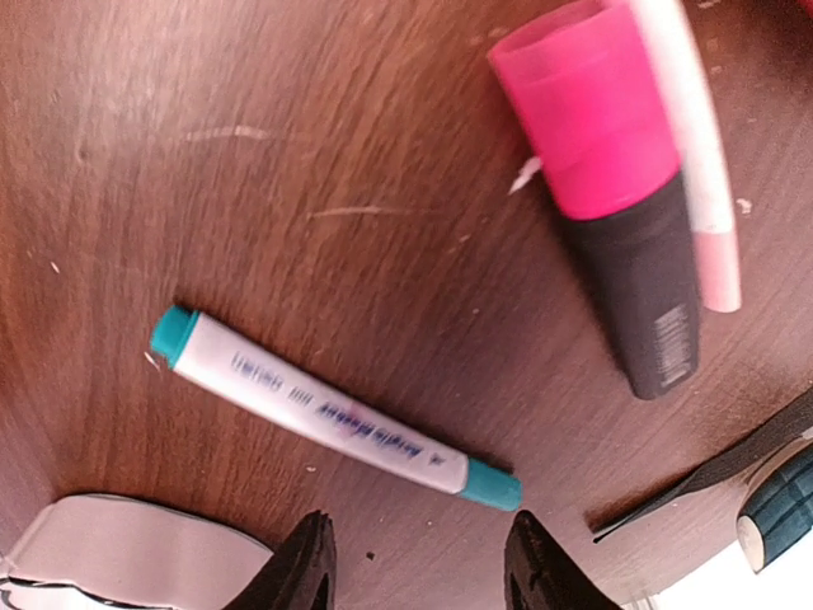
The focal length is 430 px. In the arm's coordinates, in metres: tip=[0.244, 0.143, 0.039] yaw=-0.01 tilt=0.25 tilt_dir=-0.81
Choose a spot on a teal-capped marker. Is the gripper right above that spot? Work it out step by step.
Teal-capped marker: at (334, 418)
Spot straight below the gripper: (405, 465)
Error right in the picture: about -0.015 m
Error up in the picture: about 0.020 m
Picture right, in the arm's axes = (cos(yaw), sin(yaw)) = (cos(-0.01), sin(-0.01)) = (1.000, -0.010)
Picture up, in the arm's axes = (-sin(yaw), cos(yaw)) = (0.010, 1.000)
Move = error right * picture right + error up * picture up = -0.015 * (1.000, -0.010) + 0.020 * (0.010, 1.000) = (-0.015, 0.020) m
New position = tip + move = (0.244, 0.143) + (-0.015, 0.020) = (0.229, 0.163) m
Distance to move = sqrt((-0.015)^2 + 0.020^2) = 0.025 m
Lined up (within 0.02 m)? 0.025 >= 0.02, so no
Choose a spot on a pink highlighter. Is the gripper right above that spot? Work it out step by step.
Pink highlighter: at (610, 191)
Spot straight below the gripper: (405, 465)
Error right in the picture: about 0.036 m
Error up in the picture: about 0.074 m
Picture right, in the arm's axes = (cos(yaw), sin(yaw)) = (cos(-0.01), sin(-0.01)) = (1.000, -0.010)
Picture up, in the arm's axes = (-sin(yaw), cos(yaw)) = (0.010, 1.000)
Move = error right * picture right + error up * picture up = 0.036 * (1.000, -0.010) + 0.074 * (0.010, 1.000) = (0.037, 0.074) m
New position = tip + move = (0.244, 0.143) + (0.037, 0.074) = (0.281, 0.217) m
Distance to move = sqrt(0.037^2 + 0.074^2) = 0.083 m
Lined up (within 0.02 m)? 0.083 >= 0.02, so no
